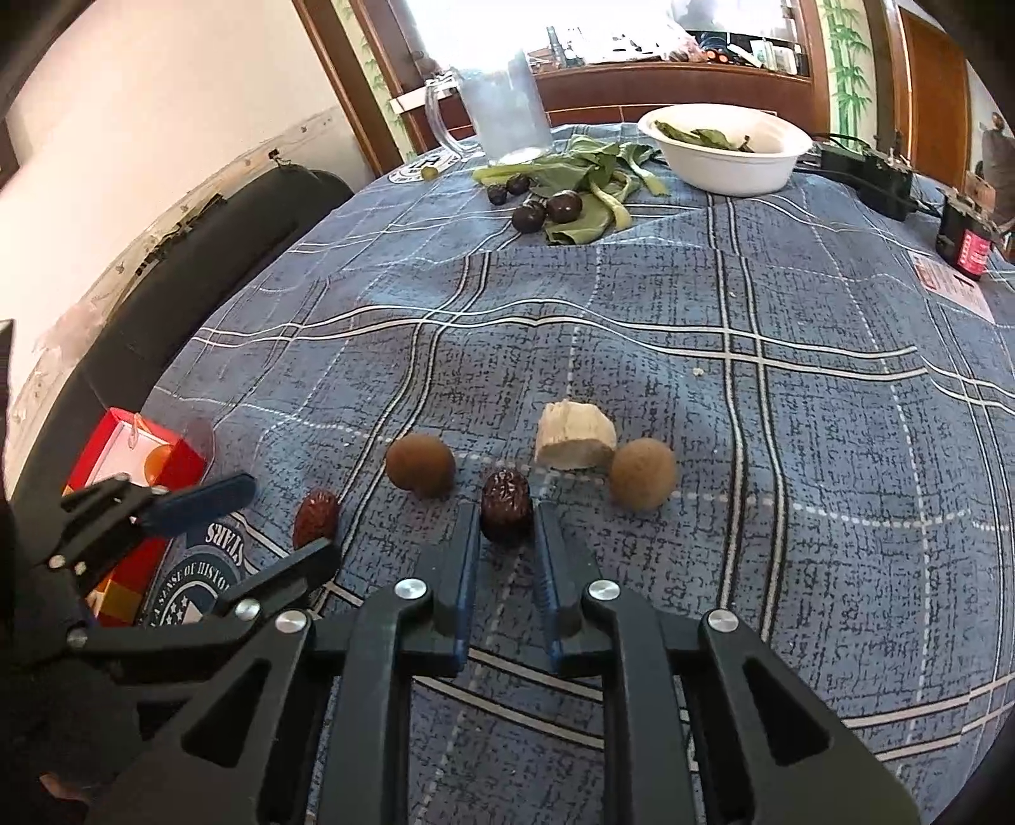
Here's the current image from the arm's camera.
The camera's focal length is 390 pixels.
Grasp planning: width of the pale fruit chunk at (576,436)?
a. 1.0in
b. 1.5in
a
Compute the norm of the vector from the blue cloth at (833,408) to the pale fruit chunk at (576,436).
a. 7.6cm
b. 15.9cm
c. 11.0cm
c
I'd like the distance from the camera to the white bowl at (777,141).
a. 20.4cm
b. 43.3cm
a
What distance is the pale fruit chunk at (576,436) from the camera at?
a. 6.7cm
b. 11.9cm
b
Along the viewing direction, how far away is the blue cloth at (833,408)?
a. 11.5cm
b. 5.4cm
a
